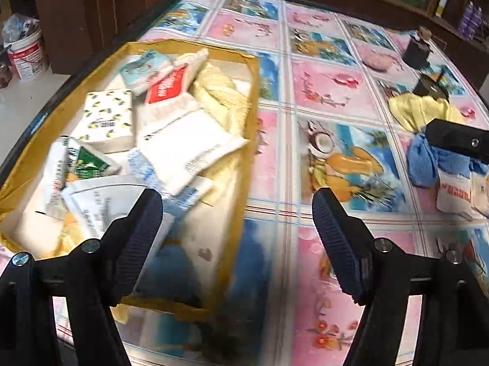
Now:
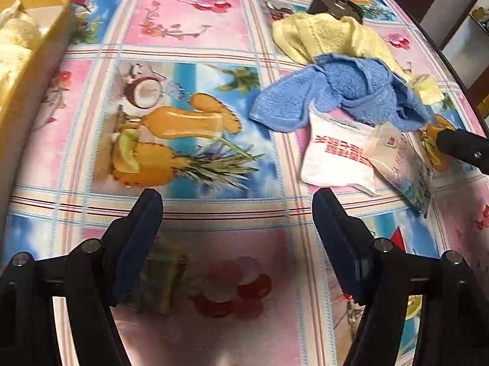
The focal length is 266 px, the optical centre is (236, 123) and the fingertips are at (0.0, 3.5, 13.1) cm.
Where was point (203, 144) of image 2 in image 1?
[364, 178]
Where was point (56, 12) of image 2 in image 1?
[243, 68]
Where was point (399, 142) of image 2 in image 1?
[485, 189]
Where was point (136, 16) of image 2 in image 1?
[296, 83]
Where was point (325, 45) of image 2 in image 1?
[427, 119]
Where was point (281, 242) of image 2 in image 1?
[411, 239]
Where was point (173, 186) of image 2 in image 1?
[352, 202]
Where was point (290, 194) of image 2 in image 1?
[413, 211]
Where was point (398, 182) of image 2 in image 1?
out of view
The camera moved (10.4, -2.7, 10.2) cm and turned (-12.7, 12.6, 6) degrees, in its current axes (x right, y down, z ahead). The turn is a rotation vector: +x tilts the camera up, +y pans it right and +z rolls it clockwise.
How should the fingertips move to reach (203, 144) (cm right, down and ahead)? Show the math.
Match in image 1: (364, 178)
Lens distortion: too large to triangulate
Depth by eye ≈ 18.7 cm
Right of the camera = (x - centre x) · depth / focal length = (203 - 236) · 18.7 / 266 = -2.3 cm
Down from the camera = (y - centre y) · depth / focal length = (144 - 123) · 18.7 / 266 = 1.5 cm
Offset = (right, down, depth) - fingertips = (-2.3, 1.5, 18.7) - (0.0, 3.5, 13.1) = (-2.3, -2.0, 5.6) cm
If I closed now, would that point be between the fingertips? no
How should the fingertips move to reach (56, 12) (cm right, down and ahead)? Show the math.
Match in image 1: (243, 68)
Lens distortion: too large to triangulate
Depth by eye ≈ 20.6 cm
Right of the camera ≈ -18.3 cm
Down from the camera ≈ -11.2 cm
Offset = (right, down, depth) - fingertips = (-18.3, -11.2, 20.6) - (0.0, 3.5, 13.1) = (-18.3, -14.7, 7.5) cm
If I closed now, would that point be between the fingertips? no
